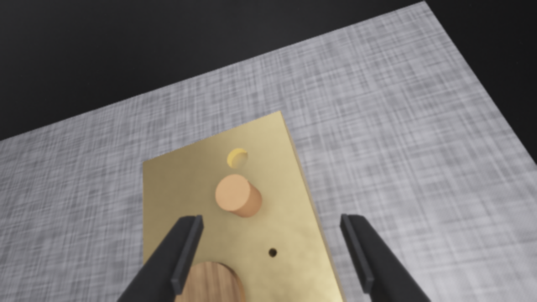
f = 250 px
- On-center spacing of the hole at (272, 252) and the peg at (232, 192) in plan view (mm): 36mm
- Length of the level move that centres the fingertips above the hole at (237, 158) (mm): 65mm
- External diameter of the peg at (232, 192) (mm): 21mm
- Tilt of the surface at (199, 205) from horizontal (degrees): 0°
